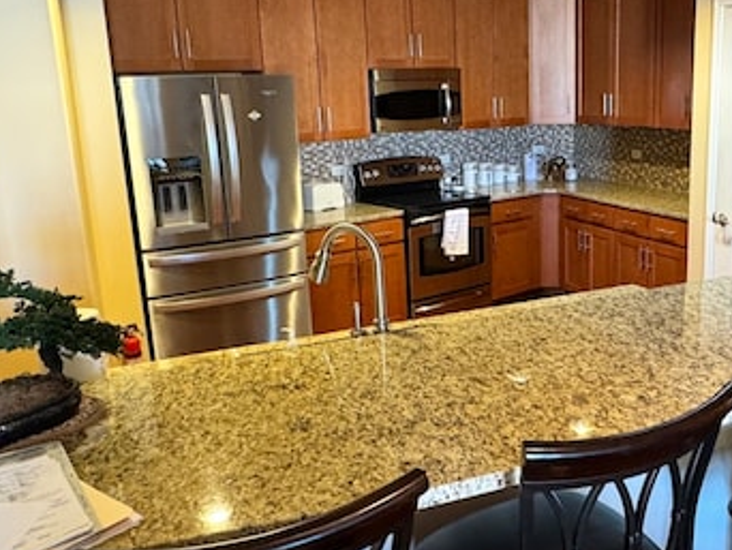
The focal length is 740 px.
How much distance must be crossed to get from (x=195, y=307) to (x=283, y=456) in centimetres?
273

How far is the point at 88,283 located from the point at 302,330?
132 centimetres

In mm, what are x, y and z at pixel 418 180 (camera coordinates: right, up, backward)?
(380, 661, -5138)

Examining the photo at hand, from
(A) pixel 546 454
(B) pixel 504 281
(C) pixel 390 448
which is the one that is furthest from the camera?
(B) pixel 504 281

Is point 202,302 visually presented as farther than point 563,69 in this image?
No

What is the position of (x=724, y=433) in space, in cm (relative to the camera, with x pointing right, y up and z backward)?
(96, -43, -188)

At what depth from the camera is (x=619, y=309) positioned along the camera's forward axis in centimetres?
196

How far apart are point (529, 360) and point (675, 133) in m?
3.70

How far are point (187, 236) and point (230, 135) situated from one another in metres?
0.55

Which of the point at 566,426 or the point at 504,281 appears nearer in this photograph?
the point at 566,426

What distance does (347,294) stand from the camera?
4.48 m

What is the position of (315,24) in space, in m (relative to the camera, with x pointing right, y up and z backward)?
(-0.29, 1.50, -4.46)

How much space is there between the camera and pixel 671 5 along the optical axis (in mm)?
4085

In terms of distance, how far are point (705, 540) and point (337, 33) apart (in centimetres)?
358

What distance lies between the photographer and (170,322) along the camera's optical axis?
3.91 m

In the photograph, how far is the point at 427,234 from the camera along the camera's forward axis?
4.62 metres

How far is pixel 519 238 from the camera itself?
508 centimetres

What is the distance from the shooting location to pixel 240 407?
4.97 ft

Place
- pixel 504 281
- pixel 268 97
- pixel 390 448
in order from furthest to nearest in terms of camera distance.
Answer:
pixel 504 281 → pixel 268 97 → pixel 390 448

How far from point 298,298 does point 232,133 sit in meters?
0.97

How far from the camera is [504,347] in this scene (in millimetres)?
1735

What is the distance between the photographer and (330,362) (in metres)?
1.74

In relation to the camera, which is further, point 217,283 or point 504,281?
point 504,281
